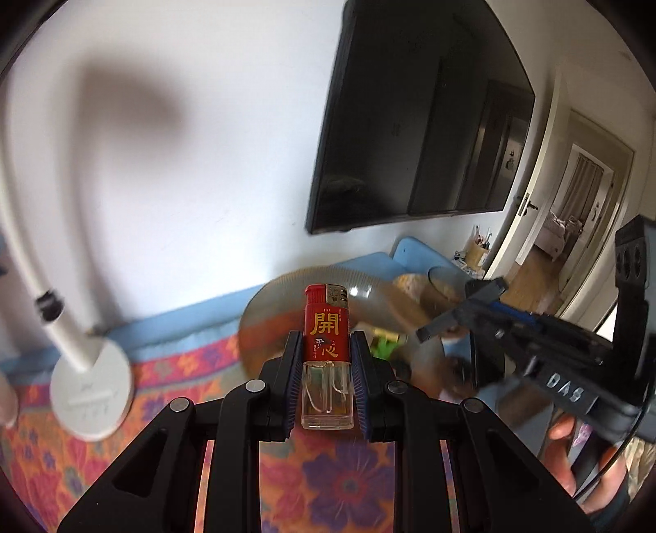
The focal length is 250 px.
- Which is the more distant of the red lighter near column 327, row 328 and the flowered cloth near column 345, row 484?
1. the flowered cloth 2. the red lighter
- 1
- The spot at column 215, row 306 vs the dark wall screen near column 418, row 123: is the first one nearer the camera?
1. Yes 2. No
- 2
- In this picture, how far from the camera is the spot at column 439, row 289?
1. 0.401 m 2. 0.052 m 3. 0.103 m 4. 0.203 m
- 1
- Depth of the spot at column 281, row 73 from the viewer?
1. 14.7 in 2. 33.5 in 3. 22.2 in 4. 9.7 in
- 4
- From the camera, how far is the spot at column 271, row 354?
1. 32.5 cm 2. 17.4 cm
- 1
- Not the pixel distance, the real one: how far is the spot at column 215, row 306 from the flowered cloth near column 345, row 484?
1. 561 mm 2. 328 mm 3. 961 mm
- 2
